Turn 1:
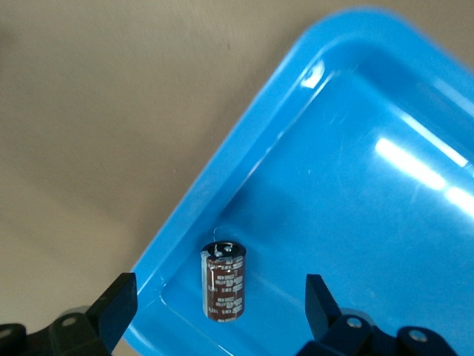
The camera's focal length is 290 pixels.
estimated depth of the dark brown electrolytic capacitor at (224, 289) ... 18.3 cm.
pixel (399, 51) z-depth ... 13.5 cm.
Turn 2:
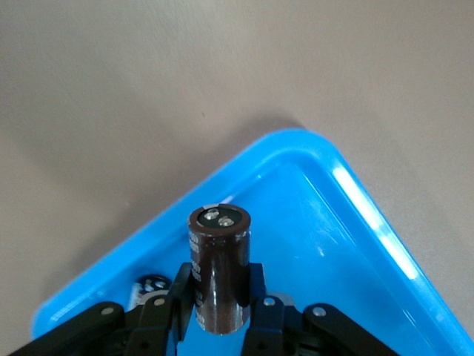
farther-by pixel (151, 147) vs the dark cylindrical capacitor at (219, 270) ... 7.7 cm.
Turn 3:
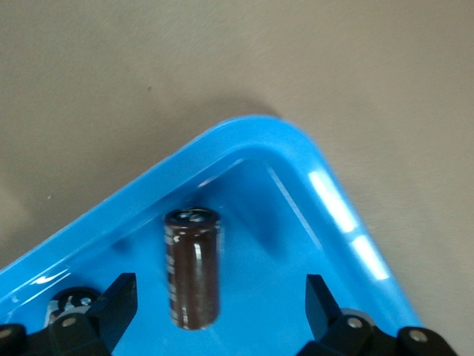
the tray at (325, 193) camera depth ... 13.1 cm.
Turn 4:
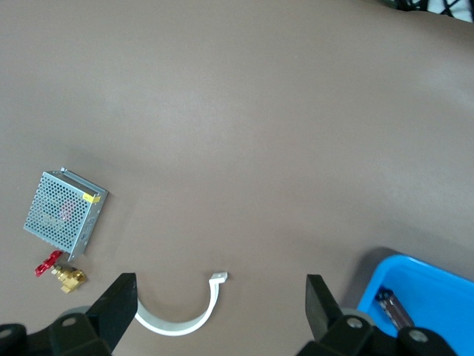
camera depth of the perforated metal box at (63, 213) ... 47.7 cm.
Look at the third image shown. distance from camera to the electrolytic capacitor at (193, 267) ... 14.3 cm.
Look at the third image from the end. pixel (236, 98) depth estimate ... 19.9 cm.
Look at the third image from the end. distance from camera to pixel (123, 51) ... 19.6 cm.
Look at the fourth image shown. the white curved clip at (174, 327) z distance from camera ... 49.4 cm.
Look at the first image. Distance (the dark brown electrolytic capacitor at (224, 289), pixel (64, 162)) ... 15.3 cm.
